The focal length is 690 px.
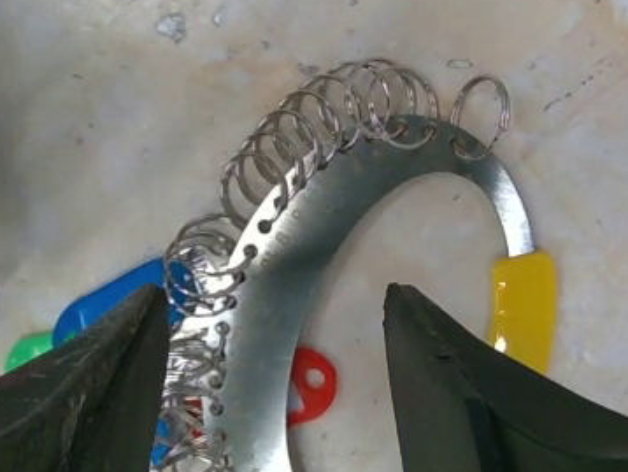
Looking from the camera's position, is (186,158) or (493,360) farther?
(186,158)

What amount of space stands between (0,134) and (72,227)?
3.8 cm

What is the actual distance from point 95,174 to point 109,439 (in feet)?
0.429

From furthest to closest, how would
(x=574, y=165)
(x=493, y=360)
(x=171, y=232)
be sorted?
1. (x=171, y=232)
2. (x=574, y=165)
3. (x=493, y=360)

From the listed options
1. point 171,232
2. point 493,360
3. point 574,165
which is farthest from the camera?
point 171,232

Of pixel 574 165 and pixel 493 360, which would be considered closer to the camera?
pixel 493 360

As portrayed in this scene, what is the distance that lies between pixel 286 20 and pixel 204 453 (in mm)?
133

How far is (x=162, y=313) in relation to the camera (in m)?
0.137

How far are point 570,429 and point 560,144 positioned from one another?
0.422 feet

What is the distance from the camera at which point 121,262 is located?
21.2cm

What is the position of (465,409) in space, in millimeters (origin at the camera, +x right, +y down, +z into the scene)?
(19, 22, 88)

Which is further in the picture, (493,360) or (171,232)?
(171,232)

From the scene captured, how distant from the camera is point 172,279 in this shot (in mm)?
208

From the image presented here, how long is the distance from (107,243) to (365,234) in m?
0.080

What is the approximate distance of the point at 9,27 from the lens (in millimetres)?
210

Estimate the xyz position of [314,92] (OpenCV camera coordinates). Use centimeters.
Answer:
(0.0, -4.2, 19.7)

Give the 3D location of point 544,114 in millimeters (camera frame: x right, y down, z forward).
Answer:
(63, -33, 188)

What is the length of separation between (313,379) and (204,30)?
10.8cm

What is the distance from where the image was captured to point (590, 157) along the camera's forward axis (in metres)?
0.187

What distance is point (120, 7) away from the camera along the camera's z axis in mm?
204

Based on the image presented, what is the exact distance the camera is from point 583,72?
0.185 m

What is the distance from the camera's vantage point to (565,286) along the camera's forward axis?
0.192m

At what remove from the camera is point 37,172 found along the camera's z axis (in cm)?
21.4
